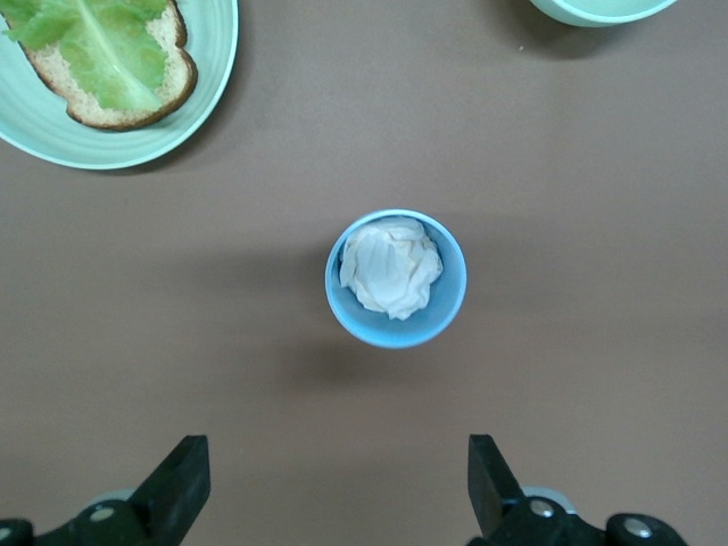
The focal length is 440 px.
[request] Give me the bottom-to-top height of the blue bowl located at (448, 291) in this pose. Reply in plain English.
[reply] It stands 93 millimetres high.
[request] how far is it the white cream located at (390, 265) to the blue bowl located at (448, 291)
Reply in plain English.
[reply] Somewhere around 44 millimetres.
